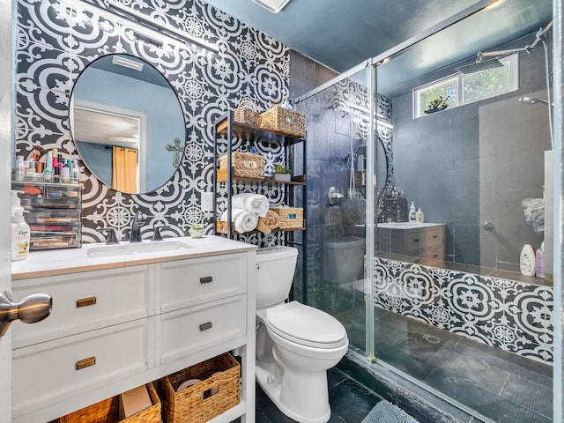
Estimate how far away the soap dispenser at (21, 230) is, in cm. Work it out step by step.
Opposite edges: (16, 190), (15, 261)
True span ≈ 25.4 cm
Span in pixels = √((16 − 15)² + (261 − 190)²) = 71 px
Focal length ≈ 260 px
Depth = focal length × true span ÷ span in pixels = 260 × 25.4 ÷ 71 = 93.0 cm
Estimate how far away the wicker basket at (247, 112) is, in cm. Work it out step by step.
Opposite edges: (233, 116), (259, 116)
True span ≈ 16.5 cm
Span in pixels = 259 − 233 = 26 px
Depth = focal length × true span ÷ span in pixels = 260 × 16.5 ÷ 26 = 165.0 cm
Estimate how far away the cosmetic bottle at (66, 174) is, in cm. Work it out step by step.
Opposite edges: (65, 165), (65, 183)
True span ≈ 8.4 cm
Span in pixels = 183 − 165 = 18 px
Depth = focal length × true span ÷ span in pixels = 260 × 8.4 ÷ 18 = 121.3 cm
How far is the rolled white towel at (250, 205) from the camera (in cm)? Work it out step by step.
Opposite edges: (232, 197), (269, 208)
True span ≈ 24.1 cm
Span in pixels = √((269 − 232)² + (208 − 197)²) = 39 px
Depth = focal length × true span ÷ span in pixels = 260 × 24.1 ÷ 39 = 160.7 cm
